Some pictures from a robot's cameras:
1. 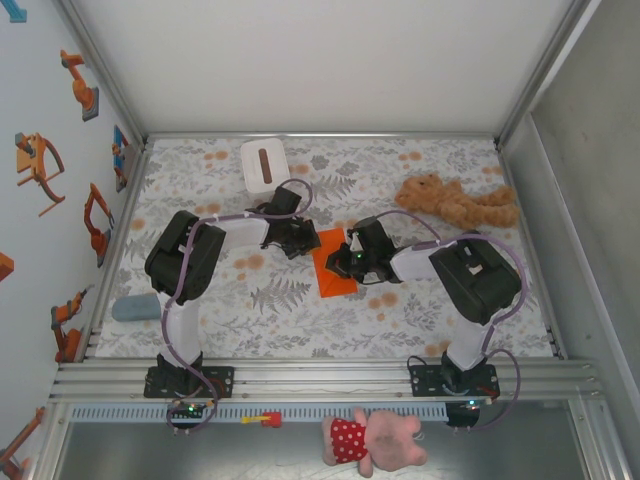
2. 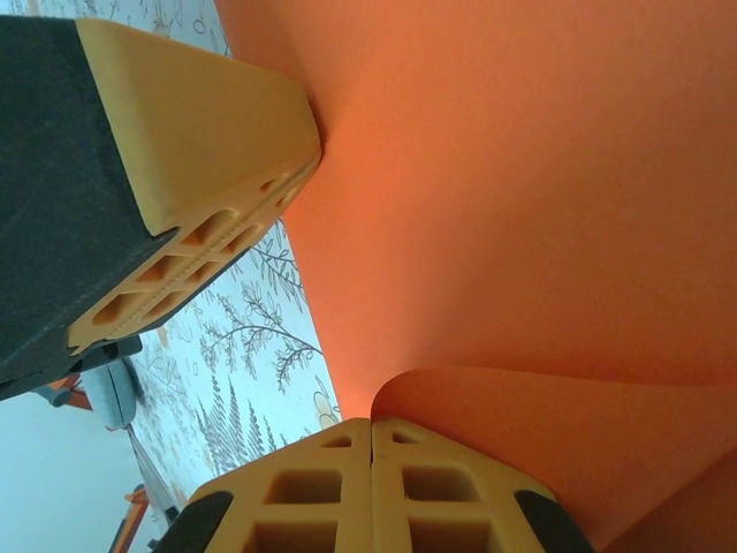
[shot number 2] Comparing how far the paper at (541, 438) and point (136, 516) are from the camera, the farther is point (136, 516).
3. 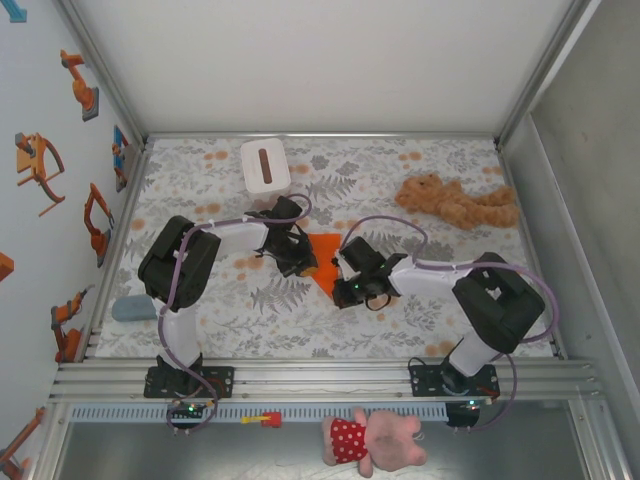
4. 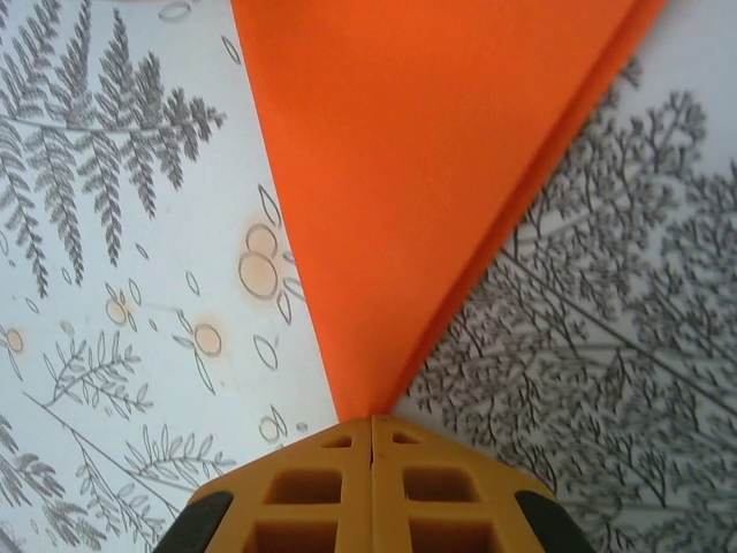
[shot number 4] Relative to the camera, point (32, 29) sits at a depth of 11.9 centimetres.
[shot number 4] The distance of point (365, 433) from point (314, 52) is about 7.1 centimetres.
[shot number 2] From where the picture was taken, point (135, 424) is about 53.8 centimetres away.
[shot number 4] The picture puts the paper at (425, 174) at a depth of 8.0 centimetres.
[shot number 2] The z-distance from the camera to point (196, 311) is 20.3 centimetres.
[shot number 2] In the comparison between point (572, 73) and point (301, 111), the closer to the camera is point (572, 73).
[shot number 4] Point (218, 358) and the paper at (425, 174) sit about 6.8 centimetres from each other.
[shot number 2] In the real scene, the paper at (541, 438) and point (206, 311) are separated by 15.6 centimetres, point to point.
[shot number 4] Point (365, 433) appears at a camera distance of 8.3 centimetres.
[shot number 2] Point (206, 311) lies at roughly 19.1 centimetres from the camera.
